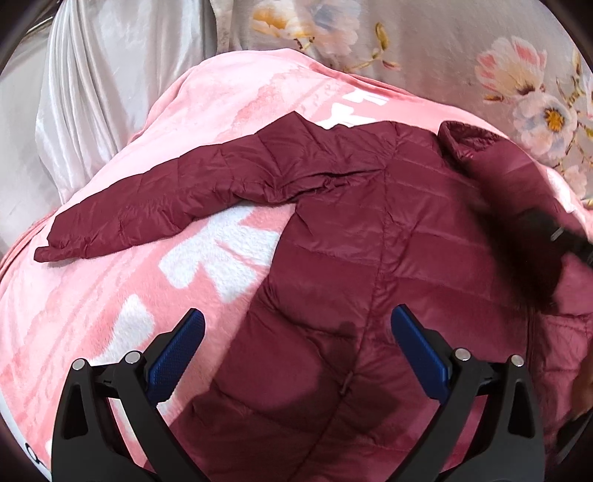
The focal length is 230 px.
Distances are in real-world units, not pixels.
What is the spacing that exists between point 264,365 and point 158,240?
162 mm

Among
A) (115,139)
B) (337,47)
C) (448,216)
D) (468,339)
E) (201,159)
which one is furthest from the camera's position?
(337,47)

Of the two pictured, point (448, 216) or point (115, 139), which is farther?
point (115, 139)

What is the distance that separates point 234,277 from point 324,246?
76mm

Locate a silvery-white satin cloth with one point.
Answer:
(93, 93)

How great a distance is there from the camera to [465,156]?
23.9 centimetres

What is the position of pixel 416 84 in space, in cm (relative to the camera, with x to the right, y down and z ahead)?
(28.7, -37.1, 39.5)

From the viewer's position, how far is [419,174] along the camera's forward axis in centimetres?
23.6

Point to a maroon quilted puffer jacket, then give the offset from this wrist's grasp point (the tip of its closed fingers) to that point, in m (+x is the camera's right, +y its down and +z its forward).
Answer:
(371, 230), offset (0.063, -0.043, 0.054)

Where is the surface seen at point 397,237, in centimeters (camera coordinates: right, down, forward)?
(8.5, -0.2, 17.8)

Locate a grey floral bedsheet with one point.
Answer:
(445,45)

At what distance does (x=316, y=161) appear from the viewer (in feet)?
0.78

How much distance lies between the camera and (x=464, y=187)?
22.5 cm

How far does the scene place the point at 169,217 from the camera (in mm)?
195

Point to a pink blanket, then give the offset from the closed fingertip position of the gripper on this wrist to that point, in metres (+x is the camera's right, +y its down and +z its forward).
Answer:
(111, 297), offset (-0.171, 0.018, 0.025)

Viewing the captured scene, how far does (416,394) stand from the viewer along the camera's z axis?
0.319 feet

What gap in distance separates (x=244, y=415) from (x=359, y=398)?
0.218 feet

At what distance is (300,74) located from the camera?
1.340 ft

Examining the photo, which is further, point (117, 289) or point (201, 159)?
point (201, 159)

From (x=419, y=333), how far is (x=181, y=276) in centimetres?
17.8

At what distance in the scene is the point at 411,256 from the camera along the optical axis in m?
0.17
